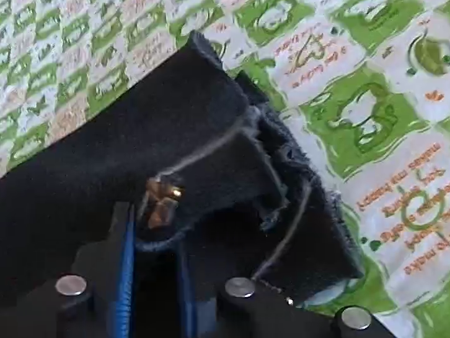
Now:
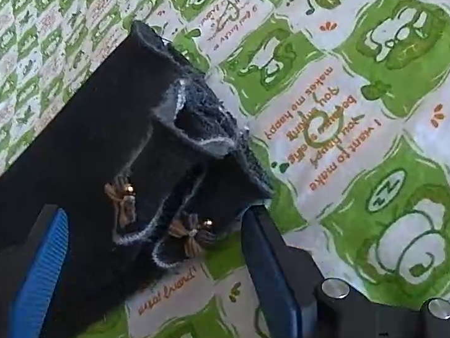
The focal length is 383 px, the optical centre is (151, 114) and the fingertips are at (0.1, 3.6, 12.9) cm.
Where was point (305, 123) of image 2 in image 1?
[404, 201]
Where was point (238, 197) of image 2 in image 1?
[328, 276]
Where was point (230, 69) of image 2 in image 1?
[315, 117]
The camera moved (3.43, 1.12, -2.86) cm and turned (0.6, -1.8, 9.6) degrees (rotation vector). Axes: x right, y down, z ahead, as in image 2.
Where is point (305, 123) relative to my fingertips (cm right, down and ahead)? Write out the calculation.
Match in image 1: (404, 201)
Lens distortion: too large to triangulate
Depth by eye ≈ 12.6 cm
Right of the camera ≈ 5.4 cm
Down from the camera ≈ 0.3 cm
From the fingertips = (right, down, depth) - fingertips = (5.4, 0.3, 12.6) - (0.1, 3.6, 12.9) = (5.3, -3.3, -0.3) cm
Between the fingers? no
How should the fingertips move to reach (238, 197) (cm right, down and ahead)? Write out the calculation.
Match in image 1: (328, 276)
Lens distortion: too large to triangulate
Depth by eye ≈ 11.9 cm
Right of the camera ≈ 2.8 cm
Down from the camera ≈ 2.7 cm
From the fingertips = (right, down, depth) - fingertips = (2.8, 2.7, 11.9) - (0.1, 3.6, 12.9) = (2.7, -0.9, -1.0) cm
Between the fingers? maybe
